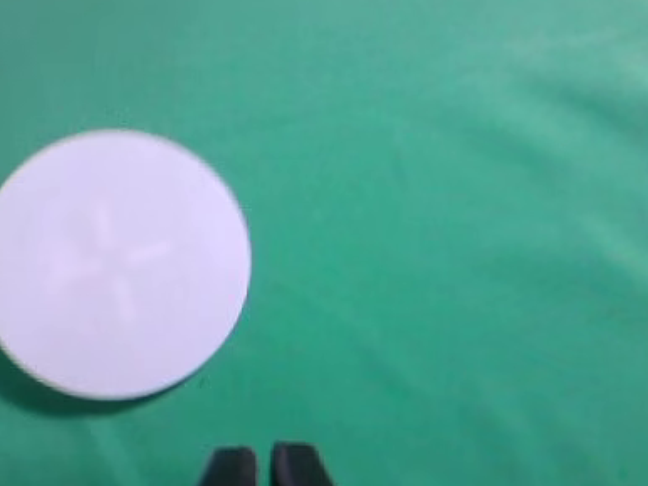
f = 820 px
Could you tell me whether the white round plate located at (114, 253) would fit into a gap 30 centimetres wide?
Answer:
Yep.
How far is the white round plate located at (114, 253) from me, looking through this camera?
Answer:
Somewhere near 35.9 centimetres.
